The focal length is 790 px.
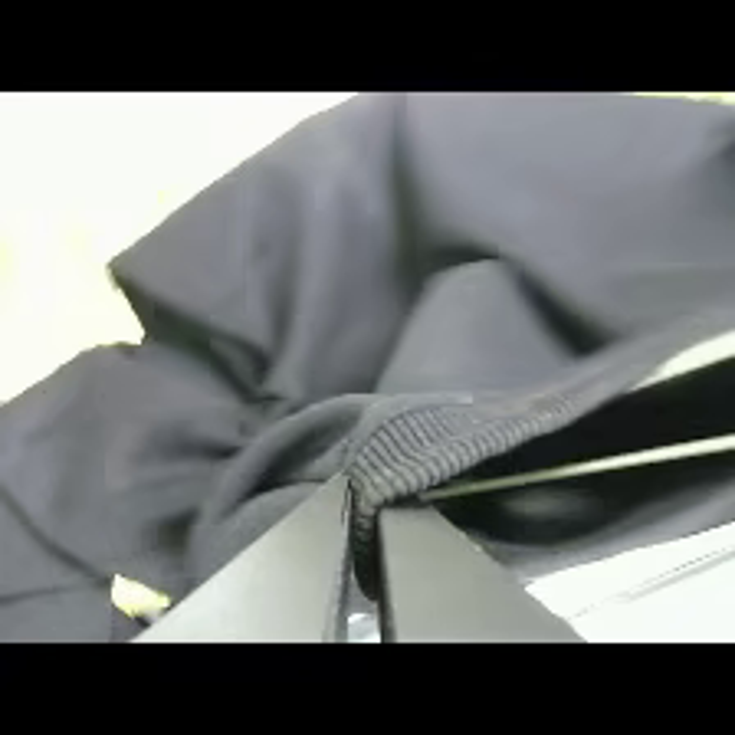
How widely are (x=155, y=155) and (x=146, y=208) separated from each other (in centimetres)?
2.9

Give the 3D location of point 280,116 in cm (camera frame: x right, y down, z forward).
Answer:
(-3.5, -14.8, 44.0)

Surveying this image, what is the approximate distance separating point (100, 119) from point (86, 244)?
6.7 centimetres

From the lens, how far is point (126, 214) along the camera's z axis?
425mm

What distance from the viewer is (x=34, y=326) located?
415 millimetres

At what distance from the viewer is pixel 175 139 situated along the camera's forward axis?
43.0 centimetres

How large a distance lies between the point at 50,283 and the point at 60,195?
0.05 meters

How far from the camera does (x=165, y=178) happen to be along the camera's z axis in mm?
429

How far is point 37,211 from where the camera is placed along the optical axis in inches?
16.33

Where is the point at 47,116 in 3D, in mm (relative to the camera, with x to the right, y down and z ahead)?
(-155, -139, 414)

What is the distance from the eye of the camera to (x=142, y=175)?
1.401 feet

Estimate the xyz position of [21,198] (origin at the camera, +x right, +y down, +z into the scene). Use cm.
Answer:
(-16.8, -9.5, 41.3)

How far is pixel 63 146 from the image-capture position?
1.369ft

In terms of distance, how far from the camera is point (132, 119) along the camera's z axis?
0.42m

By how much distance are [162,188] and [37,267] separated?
0.08 metres

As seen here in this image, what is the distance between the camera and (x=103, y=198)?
423 mm
